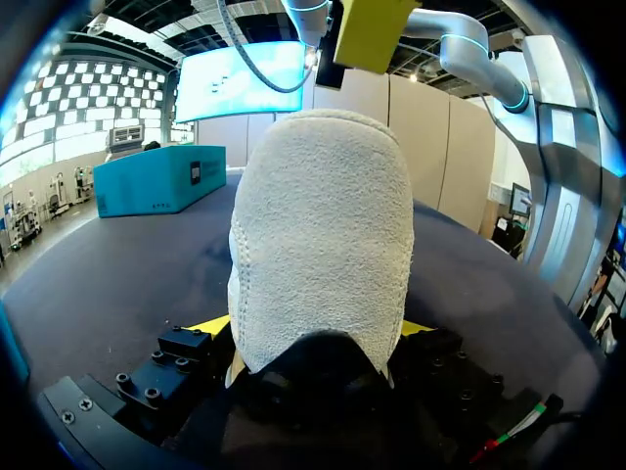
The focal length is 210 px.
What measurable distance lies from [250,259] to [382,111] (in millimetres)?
2372

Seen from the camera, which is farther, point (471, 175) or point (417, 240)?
point (471, 175)

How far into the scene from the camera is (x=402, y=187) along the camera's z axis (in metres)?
0.053

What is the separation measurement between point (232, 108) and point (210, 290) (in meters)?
1.589

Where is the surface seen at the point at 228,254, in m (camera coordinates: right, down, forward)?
(-0.097, 0.017, 0.228)

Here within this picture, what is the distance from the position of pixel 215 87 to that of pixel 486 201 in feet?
11.269

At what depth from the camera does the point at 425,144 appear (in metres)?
1.932

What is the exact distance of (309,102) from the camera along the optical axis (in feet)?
6.049

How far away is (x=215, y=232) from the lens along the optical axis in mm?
282

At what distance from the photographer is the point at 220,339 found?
76 mm

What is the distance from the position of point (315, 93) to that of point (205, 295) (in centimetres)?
228.9

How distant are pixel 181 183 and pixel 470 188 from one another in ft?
9.846

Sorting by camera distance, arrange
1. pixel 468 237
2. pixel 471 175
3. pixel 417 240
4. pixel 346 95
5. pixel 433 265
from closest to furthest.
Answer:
pixel 433 265 → pixel 417 240 → pixel 468 237 → pixel 346 95 → pixel 471 175

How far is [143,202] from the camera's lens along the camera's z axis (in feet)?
1.112

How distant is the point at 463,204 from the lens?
219.6 cm

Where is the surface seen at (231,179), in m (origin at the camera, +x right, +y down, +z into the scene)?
(-0.334, -0.250, 0.791)

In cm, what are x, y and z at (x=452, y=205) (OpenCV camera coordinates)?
(183.4, -45.1, 222.0)

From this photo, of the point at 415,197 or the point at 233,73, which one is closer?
the point at 233,73

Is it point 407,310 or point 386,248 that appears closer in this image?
point 386,248

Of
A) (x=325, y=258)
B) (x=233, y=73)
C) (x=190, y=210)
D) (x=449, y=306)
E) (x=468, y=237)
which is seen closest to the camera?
(x=325, y=258)

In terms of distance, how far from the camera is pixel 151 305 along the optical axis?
0.436 ft

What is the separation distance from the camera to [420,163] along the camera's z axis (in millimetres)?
2032

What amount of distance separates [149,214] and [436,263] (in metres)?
0.542
